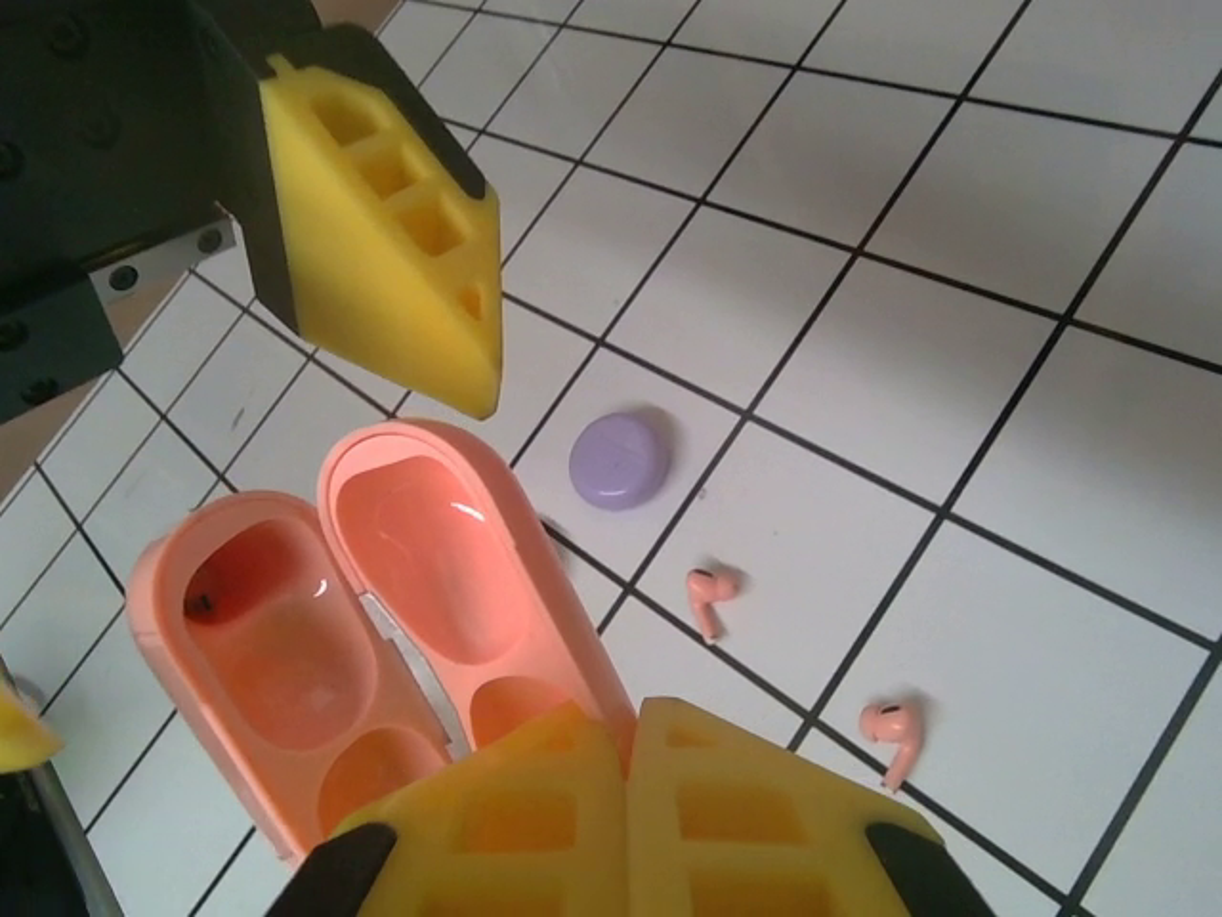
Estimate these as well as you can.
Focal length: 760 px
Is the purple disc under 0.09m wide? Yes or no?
yes
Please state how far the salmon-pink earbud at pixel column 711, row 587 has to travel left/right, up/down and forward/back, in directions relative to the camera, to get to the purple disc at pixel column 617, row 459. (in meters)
0.040 left / 0.055 up / 0.035 forward
